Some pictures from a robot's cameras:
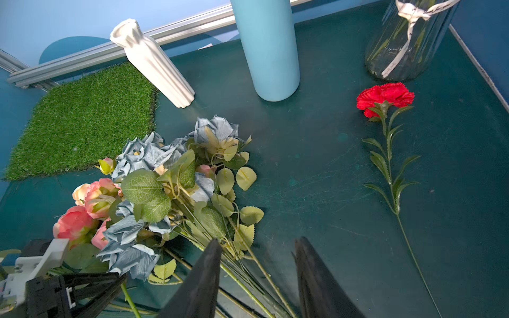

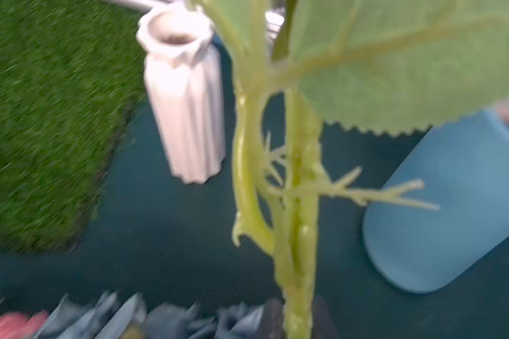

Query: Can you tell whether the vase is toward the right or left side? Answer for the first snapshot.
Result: Left.
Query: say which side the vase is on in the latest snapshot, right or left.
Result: Left.
